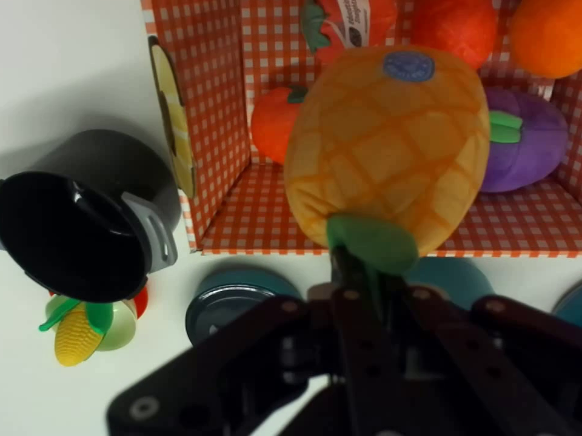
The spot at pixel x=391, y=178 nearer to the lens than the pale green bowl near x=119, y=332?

yes

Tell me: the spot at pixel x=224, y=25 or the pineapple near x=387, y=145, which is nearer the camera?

the pineapple near x=387, y=145

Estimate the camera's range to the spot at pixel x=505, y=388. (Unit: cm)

roughly 8.4 cm

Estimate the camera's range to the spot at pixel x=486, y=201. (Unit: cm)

roughly 30.4 cm

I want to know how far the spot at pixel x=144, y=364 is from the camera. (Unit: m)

roughly 0.483 m

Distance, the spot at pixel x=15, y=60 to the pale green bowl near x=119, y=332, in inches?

roughly 9.5 in

